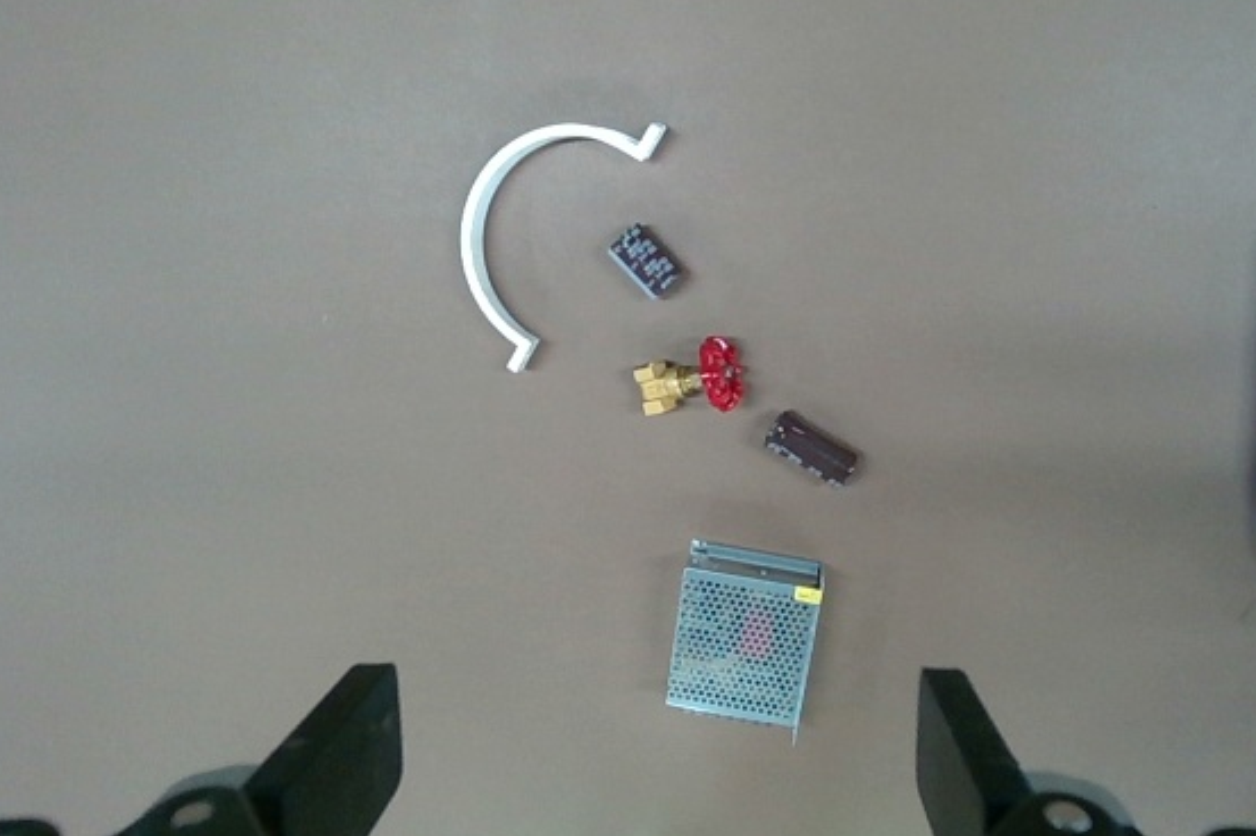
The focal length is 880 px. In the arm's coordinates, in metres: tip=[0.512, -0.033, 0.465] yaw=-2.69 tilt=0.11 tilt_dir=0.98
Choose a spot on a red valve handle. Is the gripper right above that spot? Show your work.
Red valve handle: pixel (723, 385)
Where the gripper would land: (762, 376)
Gap right in the picture ≈ -0.024 m
Gap up in the picture ≈ 0.001 m
Picture right, in the arm's axes = (cos(yaw), sin(yaw)) = (cos(-2.69), sin(-2.69)) = (-0.900, -0.436)
Picture up, in the arm's axes = (-sin(yaw), cos(yaw)) = (0.436, -0.900)
Move = gap right * picture right + gap up * picture up = -0.024 * (-0.900, -0.436) + 0.001 * (0.436, -0.900) = (0.022, 0.010) m
Target = tip + move = (0.512, -0.033) + (0.022, 0.010) = (0.534, -0.023) m
Distance to move = sqrt(0.022^2 + 0.010^2) = 0.024 m
Lined up (within 0.02 m)? 0.024 >= 0.02, so no
